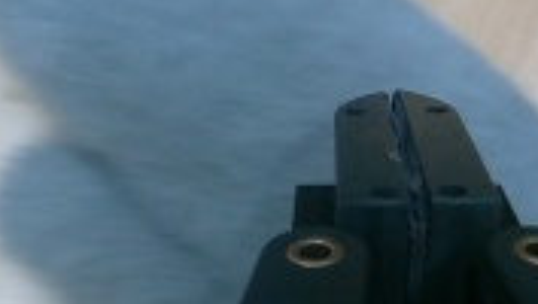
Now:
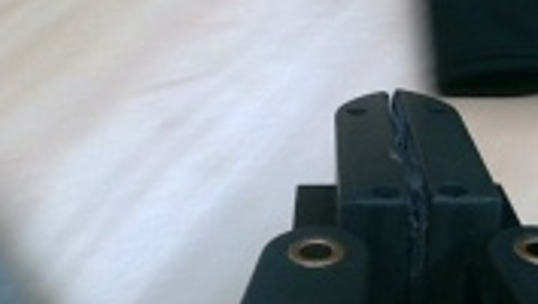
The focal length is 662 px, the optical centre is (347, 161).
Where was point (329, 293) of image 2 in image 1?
on the gripper
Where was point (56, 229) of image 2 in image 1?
out of view
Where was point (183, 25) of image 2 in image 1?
out of view
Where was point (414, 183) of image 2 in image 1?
on the gripper
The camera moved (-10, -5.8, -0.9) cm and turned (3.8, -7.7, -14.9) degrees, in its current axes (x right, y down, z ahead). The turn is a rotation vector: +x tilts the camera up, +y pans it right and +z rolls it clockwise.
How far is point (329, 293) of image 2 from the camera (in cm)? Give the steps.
Match in image 1: it moves with the camera, so can't triangulate
Depth by eye ≈ 7.0 cm
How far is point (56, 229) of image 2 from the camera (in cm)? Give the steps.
Match in image 1: out of view, so can't triangulate
Depth by eye ≈ 17.6 cm
